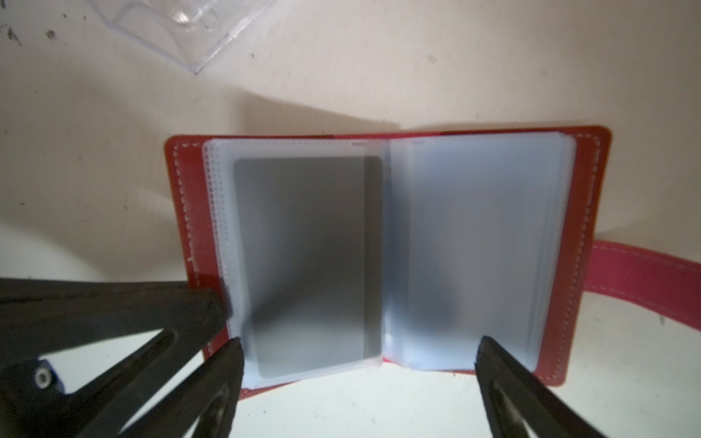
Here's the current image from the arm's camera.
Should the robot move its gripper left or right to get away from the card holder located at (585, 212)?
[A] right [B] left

B

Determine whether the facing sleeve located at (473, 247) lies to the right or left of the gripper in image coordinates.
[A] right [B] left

A

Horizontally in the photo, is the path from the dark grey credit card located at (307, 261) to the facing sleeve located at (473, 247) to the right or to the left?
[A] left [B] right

B

